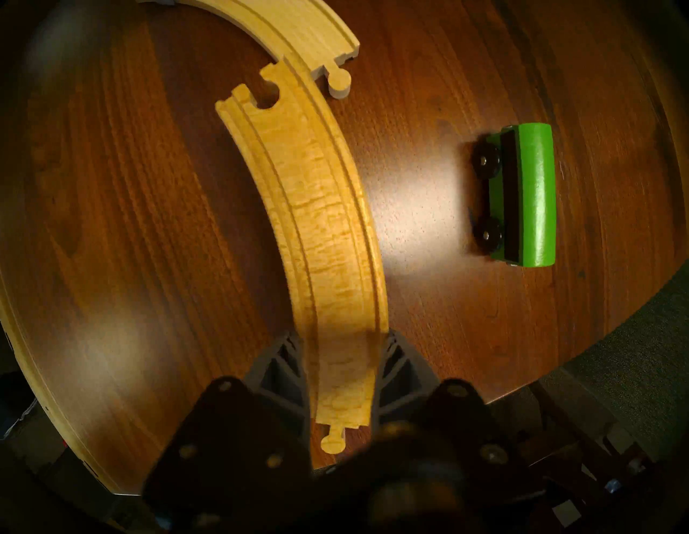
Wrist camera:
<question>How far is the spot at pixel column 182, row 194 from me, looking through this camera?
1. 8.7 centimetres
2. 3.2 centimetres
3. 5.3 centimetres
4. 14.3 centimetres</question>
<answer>4</answer>
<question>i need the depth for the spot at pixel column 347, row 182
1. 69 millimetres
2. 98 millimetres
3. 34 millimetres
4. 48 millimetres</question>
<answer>2</answer>
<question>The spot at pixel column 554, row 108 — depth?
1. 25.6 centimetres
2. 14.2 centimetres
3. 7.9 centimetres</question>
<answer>2</answer>
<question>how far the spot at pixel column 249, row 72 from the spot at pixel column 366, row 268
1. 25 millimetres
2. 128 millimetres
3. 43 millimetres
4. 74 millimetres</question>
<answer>2</answer>
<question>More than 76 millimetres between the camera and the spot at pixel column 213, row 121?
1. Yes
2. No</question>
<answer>1</answer>
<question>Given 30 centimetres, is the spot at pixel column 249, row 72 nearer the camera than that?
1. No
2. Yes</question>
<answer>2</answer>
